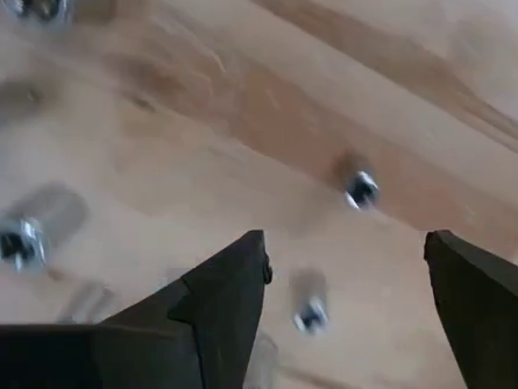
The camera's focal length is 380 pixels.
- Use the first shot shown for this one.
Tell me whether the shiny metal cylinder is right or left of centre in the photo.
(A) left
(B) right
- A
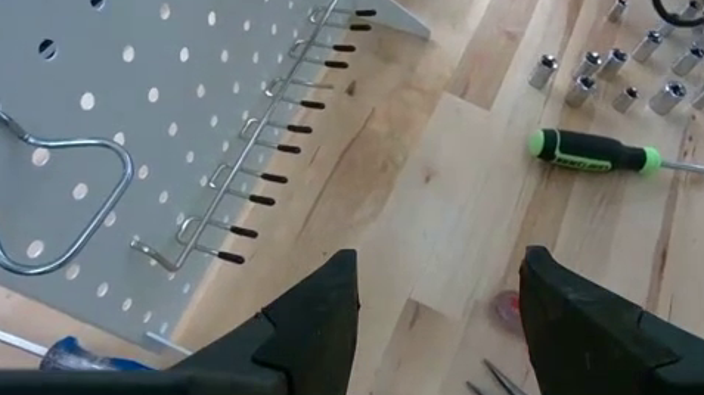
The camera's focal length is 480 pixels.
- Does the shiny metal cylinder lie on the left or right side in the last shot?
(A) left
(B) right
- B
